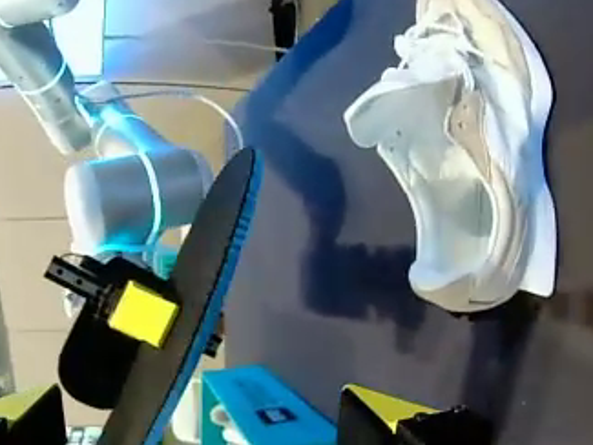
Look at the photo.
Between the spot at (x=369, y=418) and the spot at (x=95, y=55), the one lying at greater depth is the spot at (x=95, y=55).
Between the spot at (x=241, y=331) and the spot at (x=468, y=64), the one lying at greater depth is the spot at (x=241, y=331).
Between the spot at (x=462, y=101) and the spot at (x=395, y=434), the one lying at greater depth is the spot at (x=462, y=101).
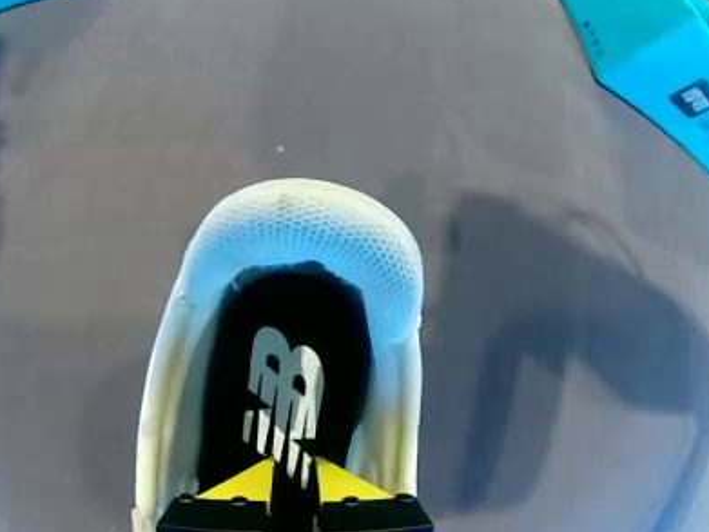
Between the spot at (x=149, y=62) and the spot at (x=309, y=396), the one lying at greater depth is the spot at (x=149, y=62).
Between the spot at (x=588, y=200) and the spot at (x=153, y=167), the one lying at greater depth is the spot at (x=588, y=200).
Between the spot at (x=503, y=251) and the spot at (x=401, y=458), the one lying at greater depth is the spot at (x=503, y=251).
